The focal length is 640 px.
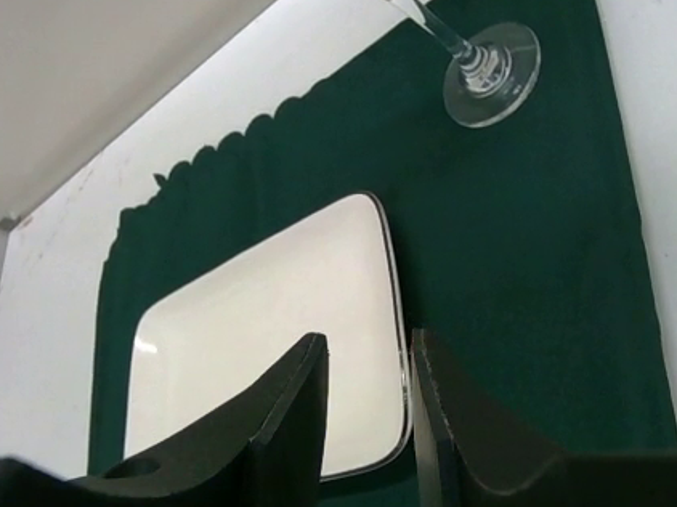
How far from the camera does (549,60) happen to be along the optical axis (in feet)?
1.087

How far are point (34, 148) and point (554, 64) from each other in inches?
26.02

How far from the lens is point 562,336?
0.280 metres

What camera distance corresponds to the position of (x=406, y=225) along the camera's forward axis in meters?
0.369

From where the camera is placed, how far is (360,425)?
0.324 metres

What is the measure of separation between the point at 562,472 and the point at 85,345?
64.2cm

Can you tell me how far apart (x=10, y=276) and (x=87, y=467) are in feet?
1.228

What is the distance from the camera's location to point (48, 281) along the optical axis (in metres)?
0.730

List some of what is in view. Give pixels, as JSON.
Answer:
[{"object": "glass", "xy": [477, 74]}, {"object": "plate", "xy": [278, 339]}]

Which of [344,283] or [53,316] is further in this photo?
[53,316]

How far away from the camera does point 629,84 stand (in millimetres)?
302

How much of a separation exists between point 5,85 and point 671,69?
0.651 meters

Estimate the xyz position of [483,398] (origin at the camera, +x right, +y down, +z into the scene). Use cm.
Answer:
(2.3, 2.3, 9.9)

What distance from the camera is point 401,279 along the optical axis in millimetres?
358

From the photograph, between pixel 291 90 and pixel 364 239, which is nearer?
pixel 364 239

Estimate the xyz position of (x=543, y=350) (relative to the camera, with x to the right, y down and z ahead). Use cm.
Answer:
(9.4, 4.5, 28.4)

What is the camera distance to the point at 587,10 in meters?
0.323

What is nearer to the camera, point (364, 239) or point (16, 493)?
point (16, 493)
